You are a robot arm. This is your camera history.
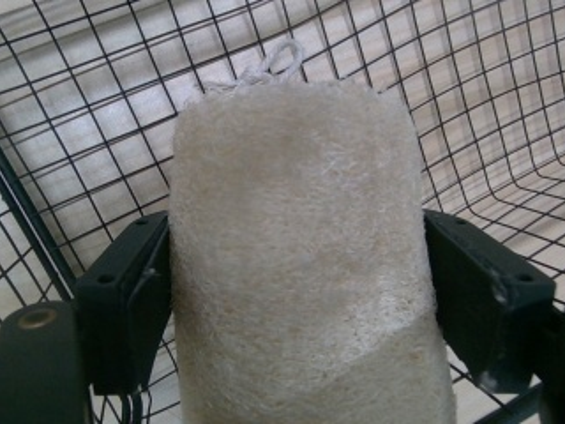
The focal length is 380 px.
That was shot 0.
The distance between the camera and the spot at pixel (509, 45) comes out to 6.8 inches.
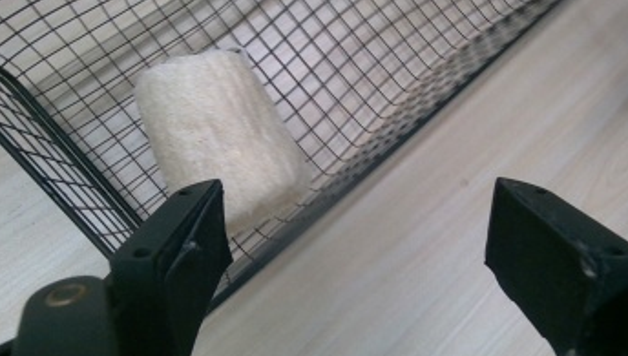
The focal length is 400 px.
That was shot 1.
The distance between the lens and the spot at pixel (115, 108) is 8.5 inches.
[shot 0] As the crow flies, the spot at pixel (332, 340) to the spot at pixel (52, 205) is 4.2 inches.
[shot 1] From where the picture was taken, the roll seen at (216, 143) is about 6.6 inches away.
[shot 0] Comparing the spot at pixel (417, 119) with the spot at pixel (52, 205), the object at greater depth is the spot at pixel (417, 119).
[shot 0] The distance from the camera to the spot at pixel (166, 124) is 5.2 inches.
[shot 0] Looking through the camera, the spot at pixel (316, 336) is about 2.9 inches away.
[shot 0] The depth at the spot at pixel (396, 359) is 3.1 inches.
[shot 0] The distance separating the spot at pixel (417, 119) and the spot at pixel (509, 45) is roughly 2.2 inches.
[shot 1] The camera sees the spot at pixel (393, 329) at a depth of 9.5 inches.
